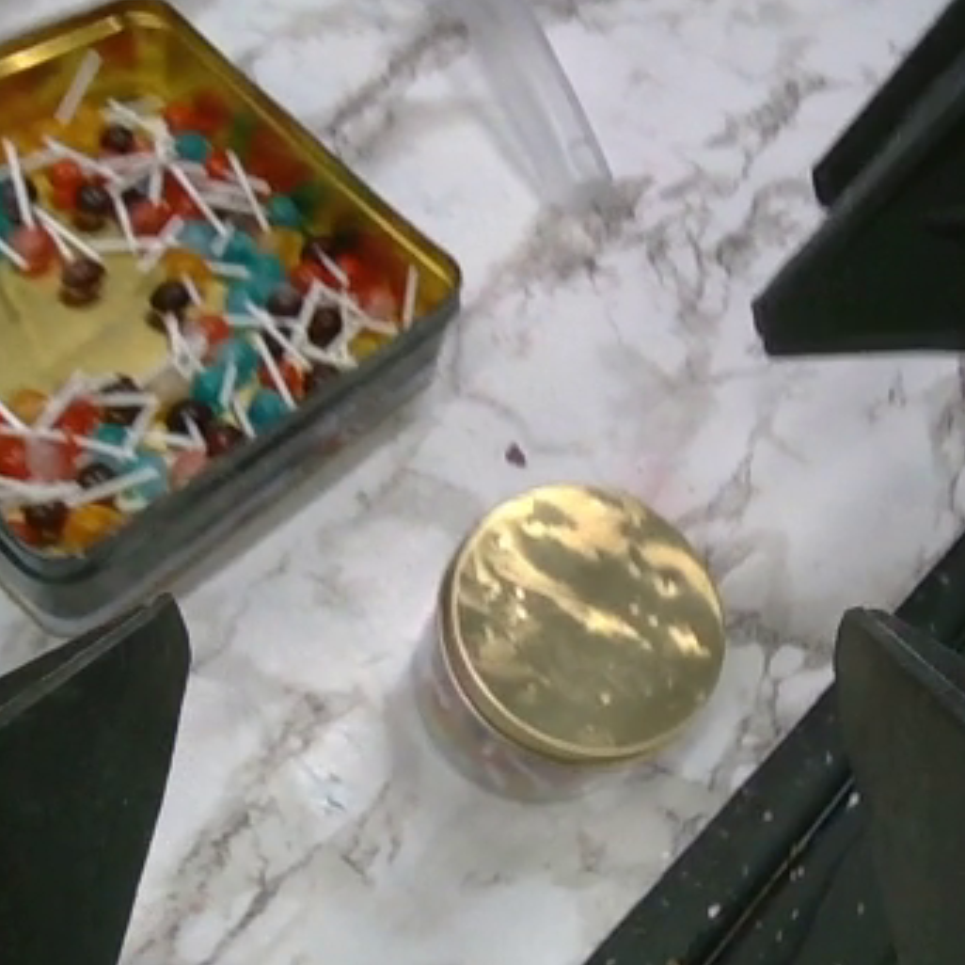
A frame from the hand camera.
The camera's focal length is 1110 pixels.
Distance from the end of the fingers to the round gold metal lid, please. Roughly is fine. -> ~16 cm
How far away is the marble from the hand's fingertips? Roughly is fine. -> ~21 cm
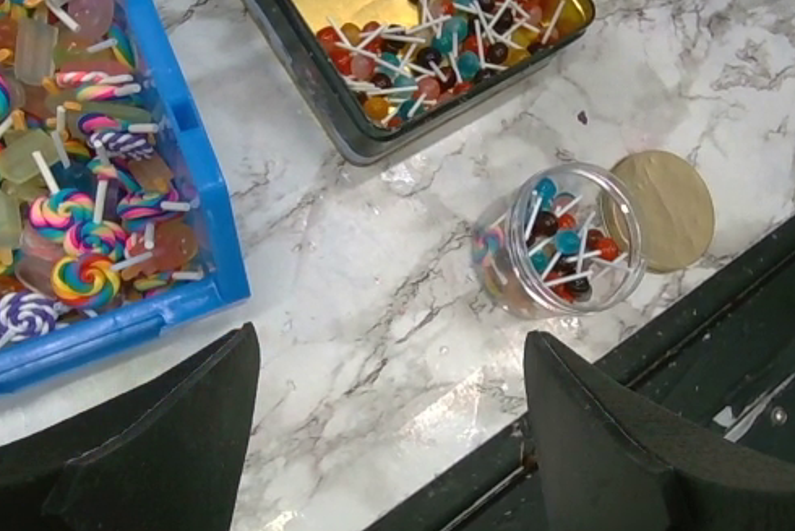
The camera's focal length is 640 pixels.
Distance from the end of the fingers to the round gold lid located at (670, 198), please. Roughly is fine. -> ~34 cm
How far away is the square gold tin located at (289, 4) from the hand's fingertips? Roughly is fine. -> ~24 cm
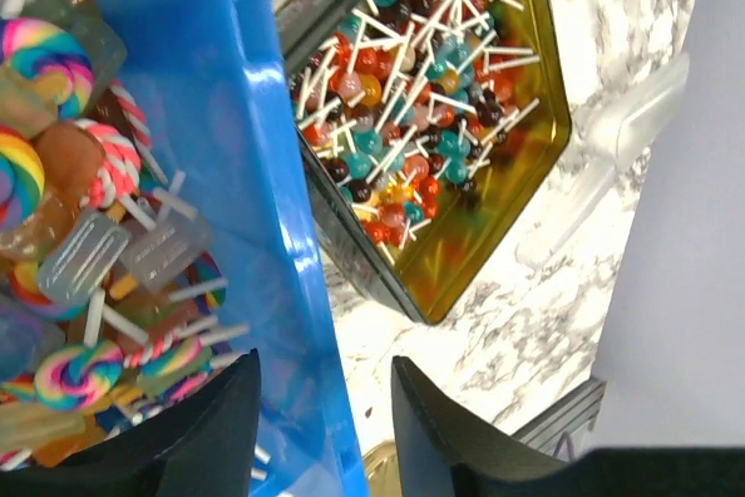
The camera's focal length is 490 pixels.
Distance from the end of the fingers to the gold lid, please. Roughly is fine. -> ~26 cm
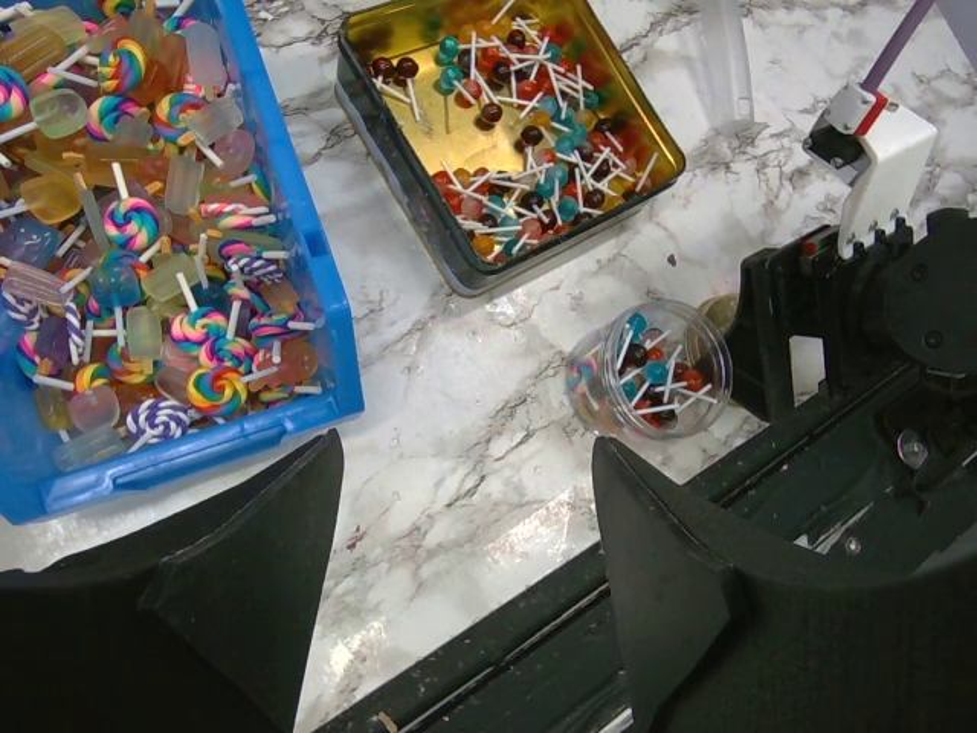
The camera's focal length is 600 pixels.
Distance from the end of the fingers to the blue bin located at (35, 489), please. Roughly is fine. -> ~21 cm
